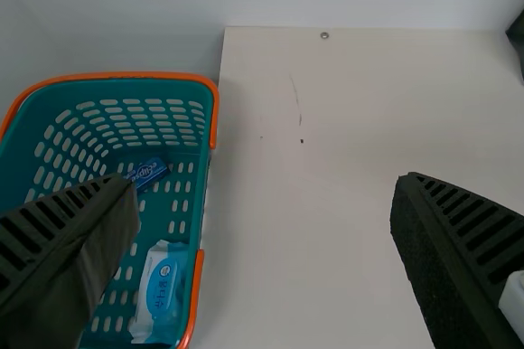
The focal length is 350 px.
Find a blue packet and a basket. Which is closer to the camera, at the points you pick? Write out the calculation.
Blue packet: at (161, 288), depth ≈ 49.0 cm
Basket: at (83, 127), depth ≈ 56.1 cm
Compare the depths: 49.0 < 56.1
Closer to the camera: blue packet
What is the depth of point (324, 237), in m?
0.444
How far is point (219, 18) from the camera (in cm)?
58.9
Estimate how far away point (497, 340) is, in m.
0.061
